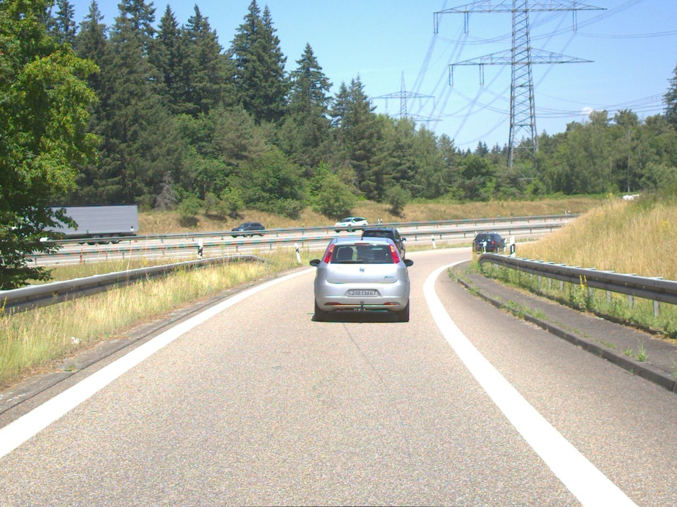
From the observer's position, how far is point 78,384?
14558 mm

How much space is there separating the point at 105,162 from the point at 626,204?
96.2 ft

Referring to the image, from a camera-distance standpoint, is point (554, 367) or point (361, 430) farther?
point (554, 367)

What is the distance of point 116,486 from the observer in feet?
28.9

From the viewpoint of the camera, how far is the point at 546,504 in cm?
831

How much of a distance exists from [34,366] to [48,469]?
575cm

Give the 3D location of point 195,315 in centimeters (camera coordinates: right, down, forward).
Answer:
(-266, 115, 2687)

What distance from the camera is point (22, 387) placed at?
46.3 ft

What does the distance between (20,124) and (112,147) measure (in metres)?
2.48

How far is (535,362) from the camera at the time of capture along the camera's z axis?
17584mm

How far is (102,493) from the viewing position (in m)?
8.50

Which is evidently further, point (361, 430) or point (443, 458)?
point (361, 430)

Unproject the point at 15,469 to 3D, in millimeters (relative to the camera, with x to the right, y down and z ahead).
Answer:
(-2110, 1404, 9464)

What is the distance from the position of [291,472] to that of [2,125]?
19.7 m

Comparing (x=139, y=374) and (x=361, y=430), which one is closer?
(x=361, y=430)

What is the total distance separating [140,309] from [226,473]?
15.1 metres

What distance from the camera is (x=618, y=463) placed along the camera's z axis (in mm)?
9877

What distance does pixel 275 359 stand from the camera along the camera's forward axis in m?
17.7

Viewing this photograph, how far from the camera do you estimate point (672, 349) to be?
17648 millimetres

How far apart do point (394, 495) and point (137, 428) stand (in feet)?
11.0

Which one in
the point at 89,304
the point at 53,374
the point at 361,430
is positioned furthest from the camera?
the point at 89,304

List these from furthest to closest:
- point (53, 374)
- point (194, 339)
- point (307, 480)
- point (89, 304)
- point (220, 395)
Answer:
point (89, 304), point (194, 339), point (53, 374), point (220, 395), point (307, 480)

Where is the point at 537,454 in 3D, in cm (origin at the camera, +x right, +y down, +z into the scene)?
(140, 141, 1026)
